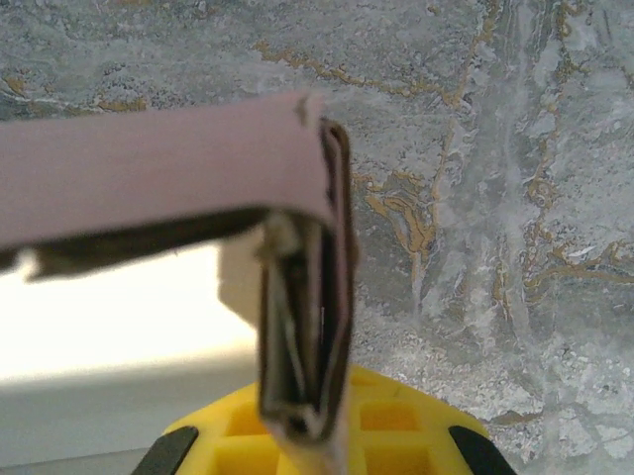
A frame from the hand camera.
20 cm: is the point at (253, 21) farther than that from the camera? True or false? Answer: false
Give me the depth of the point at (609, 60). Give it in cm. Answer: 14.2 cm
I'm wondering how far the point at (609, 60) is from the point at (131, 345). Give it in cm. Answer: 20.4 cm
How much distance separates the camera from the point at (231, 349)? Give it in cm. Answer: 14.0 cm
How long would a straight line from the point at (253, 21) to the point at (231, 349) be? Give it in cm. Answer: 11.6 cm
Give the depth of the point at (431, 303) relative to the camera. Give it in cm. Answer: 14.2 cm
Say how far the point at (431, 303) is from the point at (595, 248). Give it in cm. Answer: 6.7 cm
